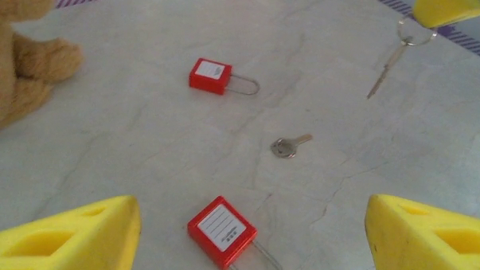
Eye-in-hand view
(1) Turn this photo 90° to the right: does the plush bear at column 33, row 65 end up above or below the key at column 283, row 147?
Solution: Above
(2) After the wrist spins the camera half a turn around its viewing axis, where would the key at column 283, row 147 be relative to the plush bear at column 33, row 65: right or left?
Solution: Left
